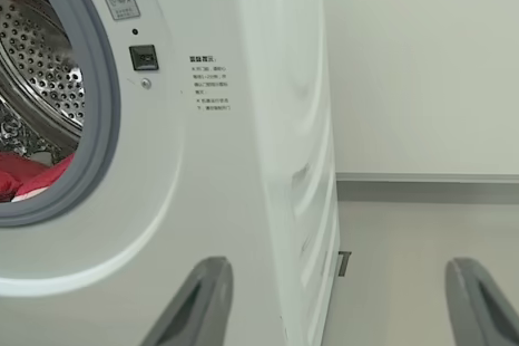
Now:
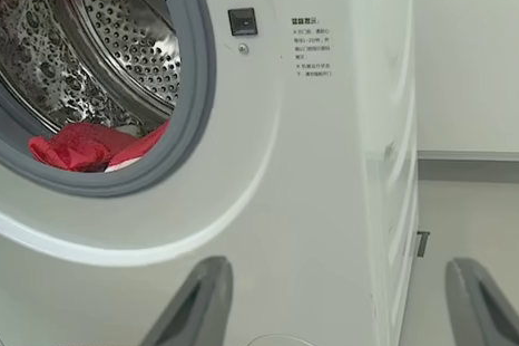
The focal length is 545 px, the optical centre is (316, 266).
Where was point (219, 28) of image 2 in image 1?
[122, 63]
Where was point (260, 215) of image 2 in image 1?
[169, 242]
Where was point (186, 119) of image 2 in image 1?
[92, 150]
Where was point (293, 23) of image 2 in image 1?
[191, 61]
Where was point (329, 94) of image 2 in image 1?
[228, 126]
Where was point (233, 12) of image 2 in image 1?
[134, 49]
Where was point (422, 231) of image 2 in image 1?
[344, 251]
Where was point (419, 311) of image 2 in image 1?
[339, 330]
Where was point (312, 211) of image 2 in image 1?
[220, 237]
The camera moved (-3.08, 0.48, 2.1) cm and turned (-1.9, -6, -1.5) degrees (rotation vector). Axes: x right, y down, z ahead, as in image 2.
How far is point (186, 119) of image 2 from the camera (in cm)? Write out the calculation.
In image 1: (92, 150)
Lens distortion: small
With the camera's turn undone = (92, 150) rotated by (1.9, 6, 1.5) degrees = (158, 131)
Parallax in x = 158 - 186 = -28 px
Pixels from centre = 158 - 316 = -158 px
Depth = (focal length * move right - pixels from centre * move ahead) / parallax = (545 * (-3.08) - (-158) * 2.1) / (-28) = (-1678.6 - (-331.8)) / (-28) = -1346.8 / (-28) = 48.1 cm
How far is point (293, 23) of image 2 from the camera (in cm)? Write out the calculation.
In image 1: (191, 61)
Lens distortion: small
With the camera's turn undone = (191, 61) rotated by (1.9, 6, 1.5) degrees = (254, 42)
Parallax in x = 254 - 293 = -39 px
Pixels from centre = 254 - 316 = -62 px
Depth = (focal length * move right - pixels from centre * move ahead) / parallax = (545 * (-3.08) - (-62) * 2.1) / (-39) = (-1678.6 - (-130.2)) / (-39) = -1548.4 / (-39) = 39.7 cm
